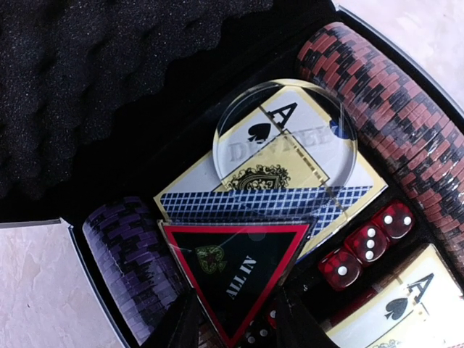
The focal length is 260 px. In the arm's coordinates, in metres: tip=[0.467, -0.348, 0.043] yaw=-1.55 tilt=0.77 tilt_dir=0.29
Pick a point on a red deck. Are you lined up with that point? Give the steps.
Red deck: pixel (398, 304)
Going straight down, the gripper lands at: (235, 301)
Error right in the image: about 0.068 m
Error up in the image: about -0.008 m
Image right, in the arm's axes = (cos(yaw), sin(yaw)) = (cos(-1.55), sin(-1.55)) = (0.021, -1.000)
Image up, in the arm's axes = (-sin(yaw), cos(yaw)) = (1.000, 0.021)
Move = error right * image right + error up * image up = 0.068 * (0.021, -1.000) + (-0.008) * (1.000, 0.021) = (-0.007, -0.068) m
New position = tip + move = (0.467, -0.348) + (-0.007, -0.068) = (0.460, -0.416) m
Distance to move = sqrt((-0.007)^2 + (-0.068)^2) = 0.068 m
Lined up (within 0.02 m)? 0.068 >= 0.02, so no
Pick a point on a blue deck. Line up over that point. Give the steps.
Blue deck: pixel (246, 199)
Going straight down, the gripper lands at: (235, 301)
Error right in the image: about 0.005 m
Error up in the image: about 0.042 m
Image right, in the arm's axes = (cos(yaw), sin(yaw)) = (cos(-1.55), sin(-1.55)) = (0.021, -1.000)
Image up, in the arm's axes = (-sin(yaw), cos(yaw)) = (1.000, 0.021)
Move = error right * image right + error up * image up = 0.005 * (0.021, -1.000) + 0.042 * (1.000, 0.021) = (0.042, -0.004) m
New position = tip + move = (0.467, -0.348) + (0.042, -0.004) = (0.509, -0.352) m
Distance to move = sqrt(0.042^2 + (-0.004)^2) = 0.042 m
Already lined up (within 0.02 m)? 0.042 >= 0.02, so no
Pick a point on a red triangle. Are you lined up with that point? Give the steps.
Red triangle: pixel (236, 272)
Going straight down, the gripper lands at: (235, 301)
Error right in the image: about 0.001 m
Error up in the image: about 0.012 m
Image right, in the arm's axes = (cos(yaw), sin(yaw)) = (cos(-1.55), sin(-1.55)) = (0.021, -1.000)
Image up, in the arm's axes = (-sin(yaw), cos(yaw)) = (1.000, 0.021)
Move = error right * image right + error up * image up = 0.001 * (0.021, -1.000) + 0.012 * (1.000, 0.021) = (0.012, -0.001) m
New position = tip + move = (0.467, -0.348) + (0.012, -0.001) = (0.479, -0.349) m
Distance to move = sqrt(0.012^2 + (-0.001)^2) = 0.012 m
Lined up (within 0.02 m)? 0.012 < 0.02, so yes
